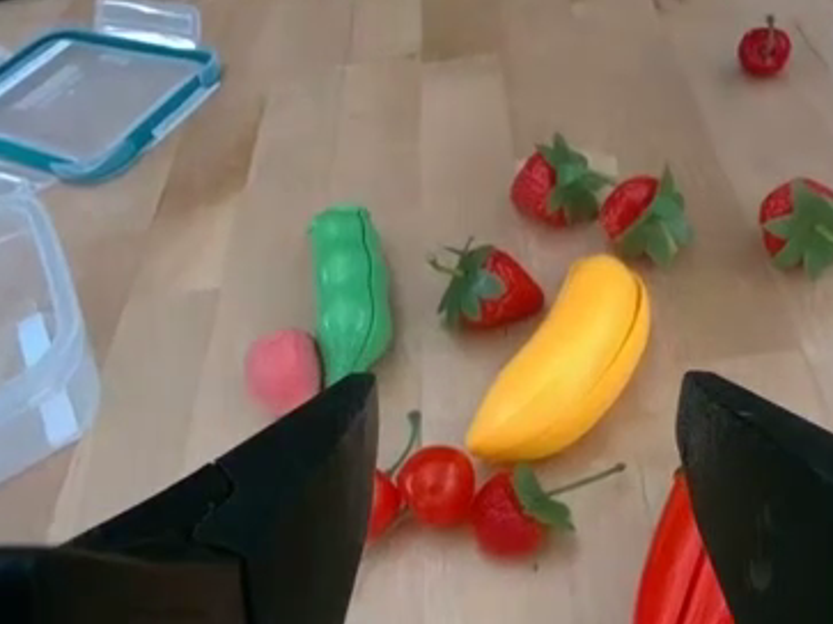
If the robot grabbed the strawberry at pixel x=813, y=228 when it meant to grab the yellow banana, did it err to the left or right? Right
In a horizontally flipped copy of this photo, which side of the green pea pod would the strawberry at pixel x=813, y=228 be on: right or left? Left
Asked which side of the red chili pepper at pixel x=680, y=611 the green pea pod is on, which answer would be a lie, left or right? Right
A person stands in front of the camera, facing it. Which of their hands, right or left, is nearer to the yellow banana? Left
